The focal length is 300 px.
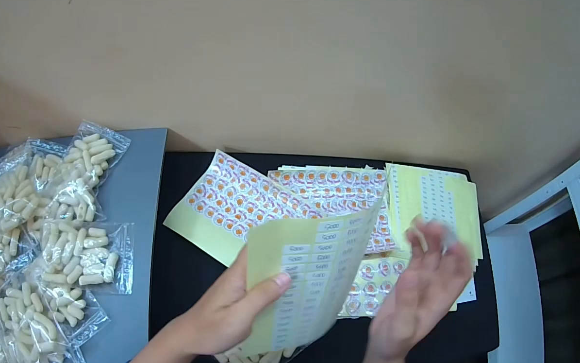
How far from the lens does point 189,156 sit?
1.614ft

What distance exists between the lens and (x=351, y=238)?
0.220 meters

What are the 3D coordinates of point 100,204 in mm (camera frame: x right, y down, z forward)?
(-267, 27, 361)

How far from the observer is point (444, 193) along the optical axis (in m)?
0.544

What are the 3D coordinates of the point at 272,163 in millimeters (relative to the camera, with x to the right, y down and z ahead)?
(-29, -30, 498)

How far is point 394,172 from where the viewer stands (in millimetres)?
535

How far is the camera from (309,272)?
0.222 metres

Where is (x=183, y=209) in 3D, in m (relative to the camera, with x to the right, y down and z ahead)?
(-0.168, 0.043, 0.455)

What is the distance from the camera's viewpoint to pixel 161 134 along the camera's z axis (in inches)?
17.15

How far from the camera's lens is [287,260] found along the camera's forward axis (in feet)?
0.690

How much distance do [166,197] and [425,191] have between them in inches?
18.49

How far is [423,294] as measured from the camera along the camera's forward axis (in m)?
0.216

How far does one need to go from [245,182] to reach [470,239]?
454mm

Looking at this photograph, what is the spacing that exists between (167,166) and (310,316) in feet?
1.146

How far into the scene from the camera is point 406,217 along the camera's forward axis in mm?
505
